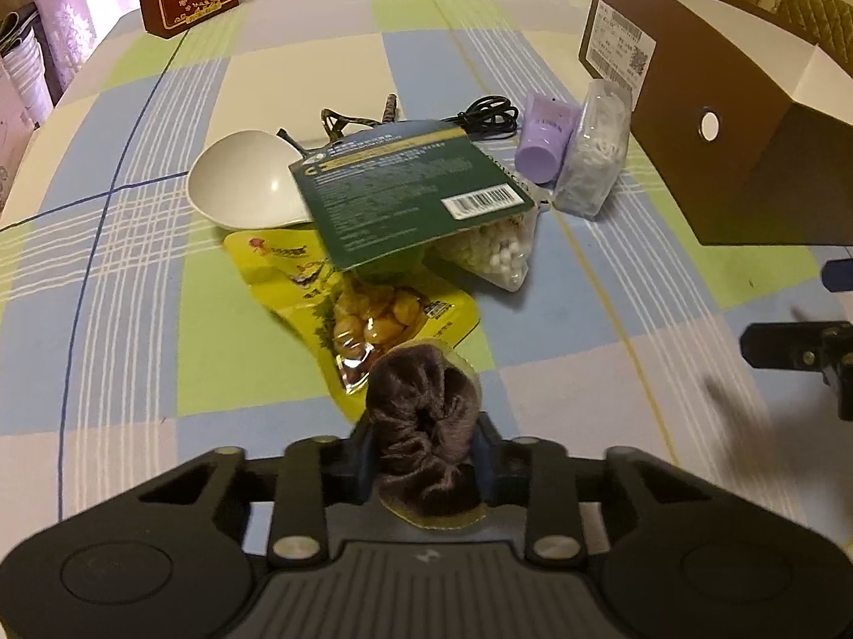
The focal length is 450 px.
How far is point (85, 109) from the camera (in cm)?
29.9
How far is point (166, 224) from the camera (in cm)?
23.4
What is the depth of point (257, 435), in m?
0.17
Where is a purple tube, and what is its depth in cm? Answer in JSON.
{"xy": [549, 123], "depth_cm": 26.3}
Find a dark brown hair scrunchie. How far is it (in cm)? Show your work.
Pixel: (421, 400)
Endpoints: (418, 344), (432, 517)
Apparent span = sqrt((432 - 418)^2 + (517 - 344)^2) = 174 px
True span: about 5.5 cm
Distance from the camera = focal length * true span / apparent span = 450 * 5.5 / 174 = 14.2 cm
